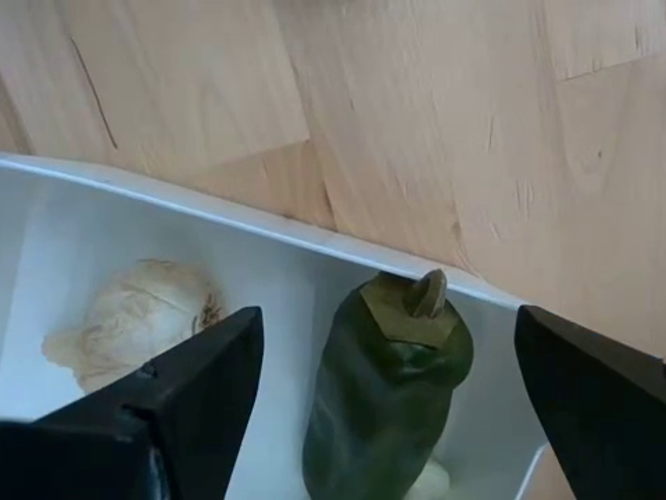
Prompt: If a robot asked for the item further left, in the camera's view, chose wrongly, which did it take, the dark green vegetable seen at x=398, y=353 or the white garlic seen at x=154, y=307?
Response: the dark green vegetable

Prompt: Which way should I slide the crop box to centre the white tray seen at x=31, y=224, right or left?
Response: left

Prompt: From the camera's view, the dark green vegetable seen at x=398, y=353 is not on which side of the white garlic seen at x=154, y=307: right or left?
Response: left

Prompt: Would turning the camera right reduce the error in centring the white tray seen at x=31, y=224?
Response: no

